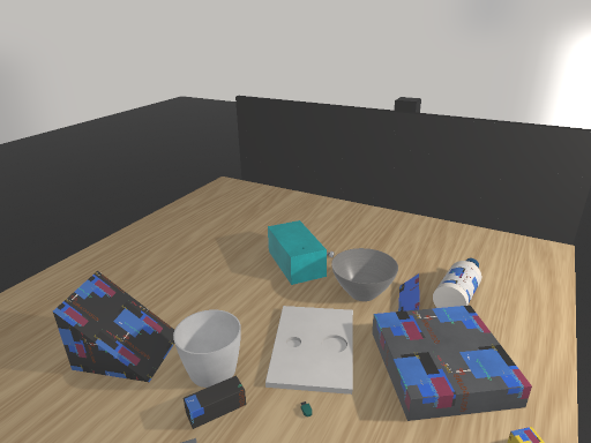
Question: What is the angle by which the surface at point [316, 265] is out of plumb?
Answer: Approx. 0°

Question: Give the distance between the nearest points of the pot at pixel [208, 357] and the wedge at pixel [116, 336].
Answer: Approx. 5.2 centimetres

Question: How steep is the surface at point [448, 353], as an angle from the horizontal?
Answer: Approx. 0°

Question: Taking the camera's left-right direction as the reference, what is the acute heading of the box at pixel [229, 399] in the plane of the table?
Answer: Approx. 30°

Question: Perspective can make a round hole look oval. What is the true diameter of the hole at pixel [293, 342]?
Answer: Approx. 2.7 centimetres

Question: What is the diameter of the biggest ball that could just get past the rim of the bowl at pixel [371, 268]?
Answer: Approx. 13.0 centimetres

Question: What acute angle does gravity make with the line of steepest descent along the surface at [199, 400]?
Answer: Approx. 89°

